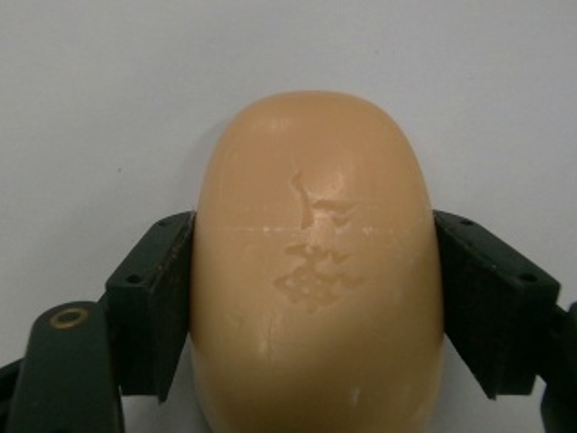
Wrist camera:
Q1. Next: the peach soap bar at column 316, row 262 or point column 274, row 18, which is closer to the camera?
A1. the peach soap bar at column 316, row 262

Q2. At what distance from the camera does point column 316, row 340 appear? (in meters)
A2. around 0.069 meters

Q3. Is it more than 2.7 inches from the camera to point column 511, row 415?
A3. yes

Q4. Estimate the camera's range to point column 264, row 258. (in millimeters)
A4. around 74 millimeters

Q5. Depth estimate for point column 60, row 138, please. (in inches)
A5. around 4.6 inches

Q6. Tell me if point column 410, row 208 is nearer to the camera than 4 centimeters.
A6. no

